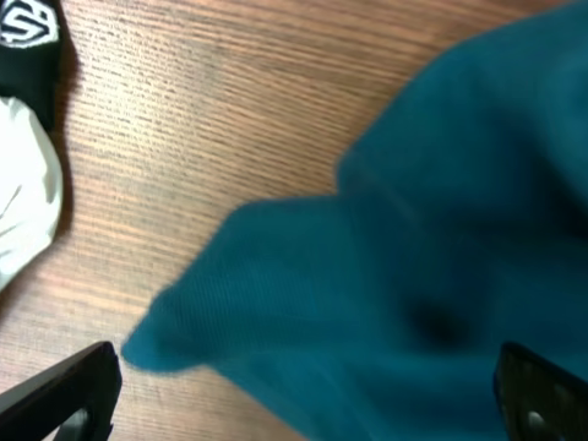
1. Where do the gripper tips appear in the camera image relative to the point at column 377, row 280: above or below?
below
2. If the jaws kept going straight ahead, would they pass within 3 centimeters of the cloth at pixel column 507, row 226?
nope
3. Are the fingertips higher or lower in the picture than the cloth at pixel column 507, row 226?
lower
